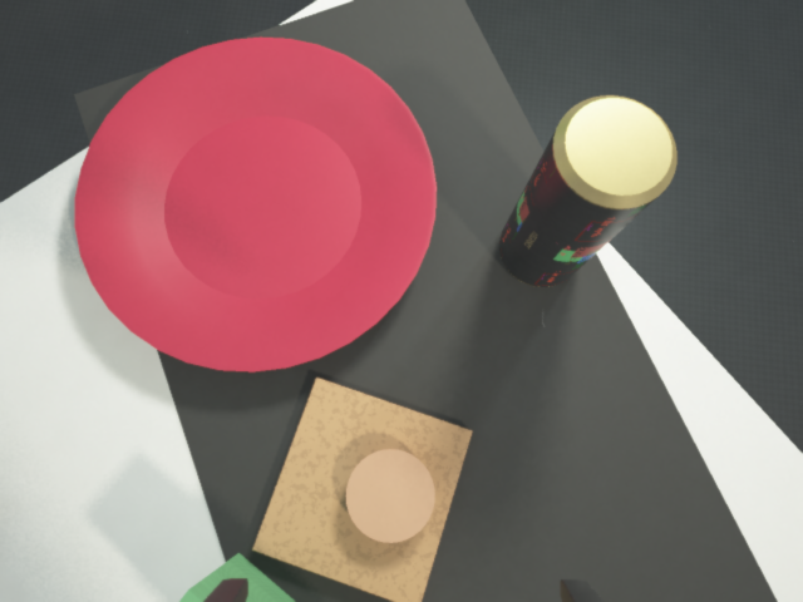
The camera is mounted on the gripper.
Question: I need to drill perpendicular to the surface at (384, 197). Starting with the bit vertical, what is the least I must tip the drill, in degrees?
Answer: 21

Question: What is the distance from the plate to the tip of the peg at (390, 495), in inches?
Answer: 0.5

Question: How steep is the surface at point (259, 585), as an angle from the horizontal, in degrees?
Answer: 90

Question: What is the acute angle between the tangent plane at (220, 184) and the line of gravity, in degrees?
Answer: 90

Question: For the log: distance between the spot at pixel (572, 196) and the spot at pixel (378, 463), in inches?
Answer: 6.9

